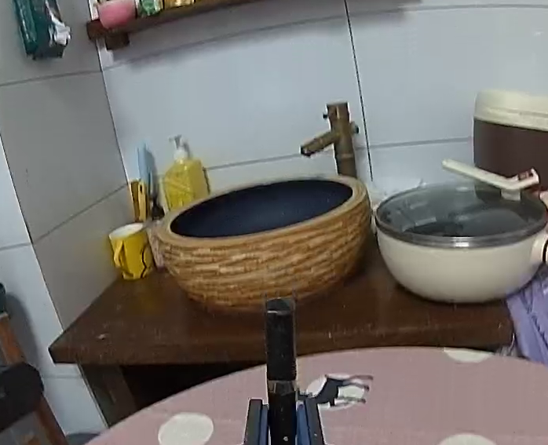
pixel x=378, y=23 further from lens than pixel x=510, y=441
Reply YES or NO.
YES
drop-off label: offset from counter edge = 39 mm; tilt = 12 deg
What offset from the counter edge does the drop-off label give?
The label gives an offset of 39 mm.
How much distance separates the camera from pixel x=439, y=41, in inches? Round it. Say it as you would aloud.
thirty-eight inches
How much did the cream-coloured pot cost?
Can't tell from the photo.
What distance separates pixel x=411, y=159 from the camera, in inches? Round it. Say it as you would aloud.
forty-one inches
The point at x=280, y=348 nearer to the lens than pixel x=129, y=425? Reply YES or NO.
YES
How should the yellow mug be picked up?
Gently, by its handle.
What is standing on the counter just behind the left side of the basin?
It is a yellow bottle with a pump top.
